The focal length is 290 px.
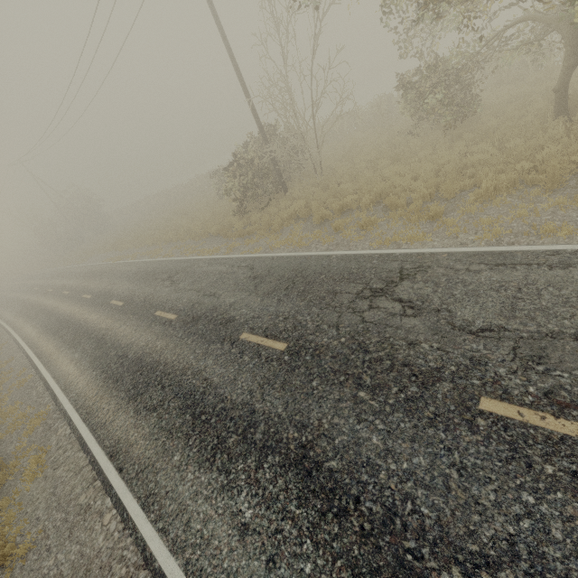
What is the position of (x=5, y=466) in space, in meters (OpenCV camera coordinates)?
(-7.24, 4.54, 7.39)

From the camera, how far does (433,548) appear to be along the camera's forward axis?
9.52 feet

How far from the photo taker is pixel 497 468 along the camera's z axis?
315 centimetres

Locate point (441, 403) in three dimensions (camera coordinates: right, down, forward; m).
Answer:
(2.06, 1.55, 3.91)

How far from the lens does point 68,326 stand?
13812mm

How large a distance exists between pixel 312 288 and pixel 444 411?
14.0 feet

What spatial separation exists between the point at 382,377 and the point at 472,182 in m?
7.14

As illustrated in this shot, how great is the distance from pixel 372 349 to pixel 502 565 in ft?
9.57

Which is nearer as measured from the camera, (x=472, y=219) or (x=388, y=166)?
(x=472, y=219)

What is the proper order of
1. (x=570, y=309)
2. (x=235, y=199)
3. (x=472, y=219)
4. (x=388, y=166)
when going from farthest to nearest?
(x=235, y=199) → (x=388, y=166) → (x=472, y=219) → (x=570, y=309)

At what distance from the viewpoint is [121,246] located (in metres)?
24.9

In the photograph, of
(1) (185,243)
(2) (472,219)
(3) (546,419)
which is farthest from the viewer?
(1) (185,243)

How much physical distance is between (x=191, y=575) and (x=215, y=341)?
4.41 meters

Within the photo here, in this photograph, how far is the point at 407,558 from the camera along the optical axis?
9.61 ft

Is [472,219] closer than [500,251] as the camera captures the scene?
No

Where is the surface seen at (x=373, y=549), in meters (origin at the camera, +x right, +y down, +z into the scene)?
(0.90, 2.79, 3.09)

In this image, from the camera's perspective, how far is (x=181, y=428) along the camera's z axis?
18.5 ft

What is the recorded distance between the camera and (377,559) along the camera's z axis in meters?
3.02

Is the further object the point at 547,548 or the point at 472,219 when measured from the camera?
the point at 472,219

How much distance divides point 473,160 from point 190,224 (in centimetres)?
1688

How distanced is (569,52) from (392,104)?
45.5ft
